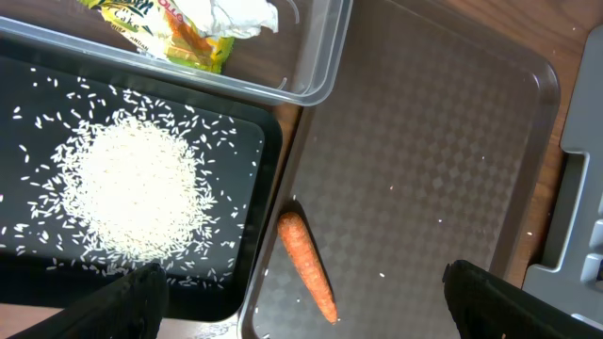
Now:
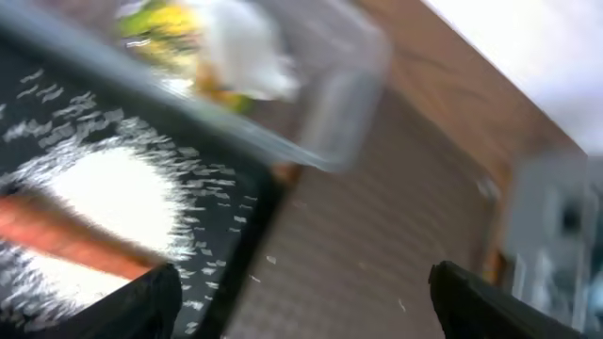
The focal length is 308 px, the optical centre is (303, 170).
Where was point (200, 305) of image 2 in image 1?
[231, 244]
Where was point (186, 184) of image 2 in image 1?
[192, 140]
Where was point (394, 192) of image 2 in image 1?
[416, 106]
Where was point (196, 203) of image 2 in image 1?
[205, 157]
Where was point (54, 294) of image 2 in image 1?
[112, 248]
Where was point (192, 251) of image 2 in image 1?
[213, 200]
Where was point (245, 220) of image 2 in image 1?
[256, 164]
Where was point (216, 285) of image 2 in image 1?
[242, 226]
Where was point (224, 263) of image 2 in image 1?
[245, 205]
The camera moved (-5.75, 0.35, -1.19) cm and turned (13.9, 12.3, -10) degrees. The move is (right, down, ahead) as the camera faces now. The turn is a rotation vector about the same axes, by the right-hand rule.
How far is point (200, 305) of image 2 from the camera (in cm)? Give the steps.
Same point in image 1: (231, 244)
Lens distortion: small
Without the rotation = (231, 244) rotated by (-13.9, -12.3, 10) degrees = (124, 317)
Shift in x = 124 - 200 = -76 px
Pixels from centre = 124 - 303 = -179 px
Depth = (focal length × move right - pixels from centre × move ahead) / shift = (308 × (-5.75) - (-179) × (-1.19)) / (-76) = (-1771 - 213.01) / (-76) = -1984.01 / (-76) = 26.1 cm
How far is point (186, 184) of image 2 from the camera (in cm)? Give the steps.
Same point in image 1: (192, 140)
Lens distortion: small
Without the rotation = (192, 140) rotated by (-13.9, -12.3, 10) degrees = (111, 189)
Shift in x = 111 - 186 = -75 px
Pixels from centre = 111 - 303 = -192 px
Depth = (focal length × move right - pixels from centre × move ahead) / shift = (308 × (-5.75) - (-192) × (-1.19)) / (-75) = (-1771 - 228.48) / (-75) = -1999.48 / (-75) = 26.7 cm
